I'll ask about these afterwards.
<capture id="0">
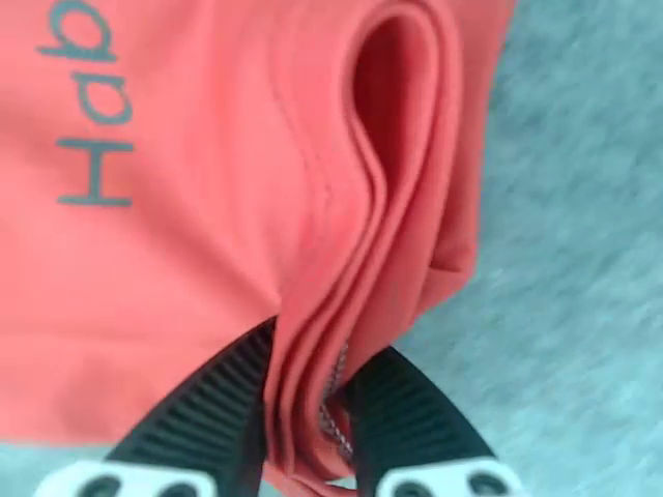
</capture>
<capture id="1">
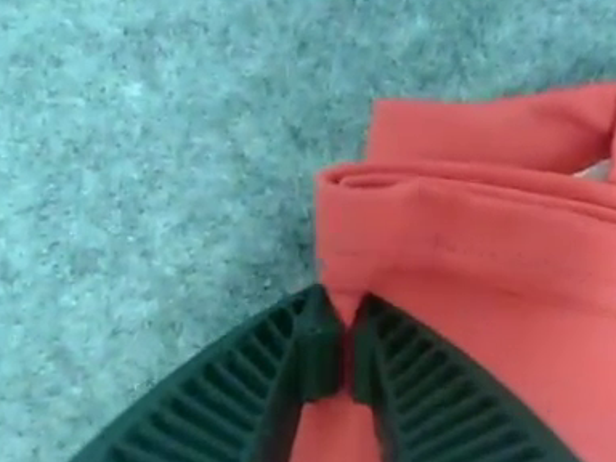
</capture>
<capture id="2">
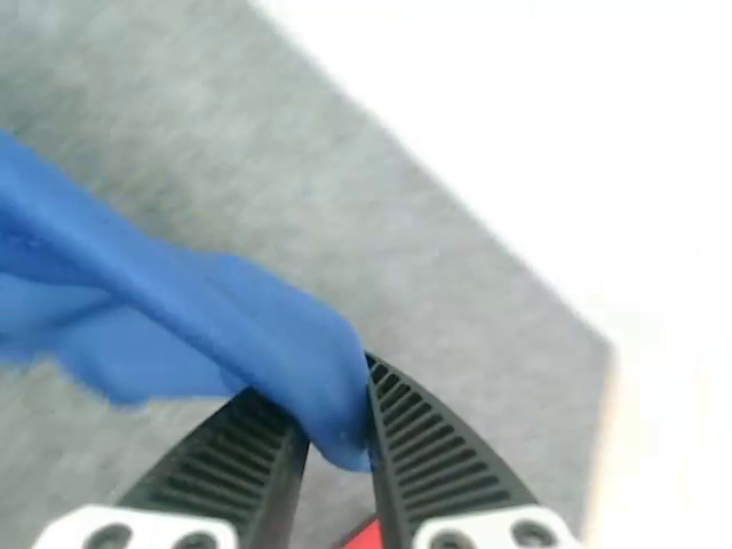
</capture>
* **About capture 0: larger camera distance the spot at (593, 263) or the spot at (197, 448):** the spot at (593, 263)
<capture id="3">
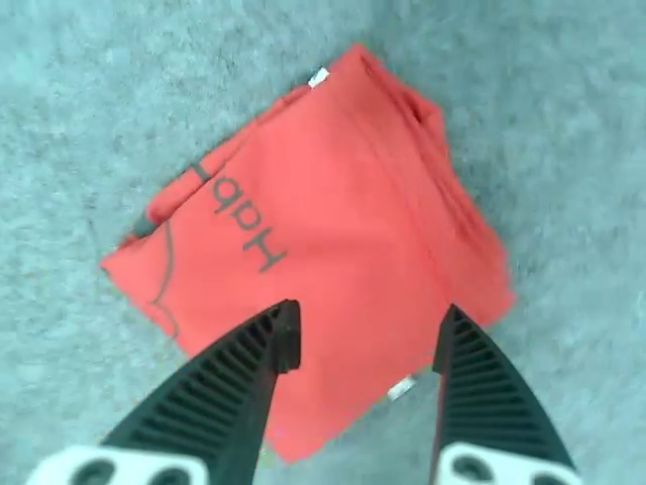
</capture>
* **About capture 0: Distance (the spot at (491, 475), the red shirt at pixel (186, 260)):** 4in
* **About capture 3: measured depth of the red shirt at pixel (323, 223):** 9in
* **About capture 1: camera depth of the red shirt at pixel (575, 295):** 5in
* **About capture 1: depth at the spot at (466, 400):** 4in
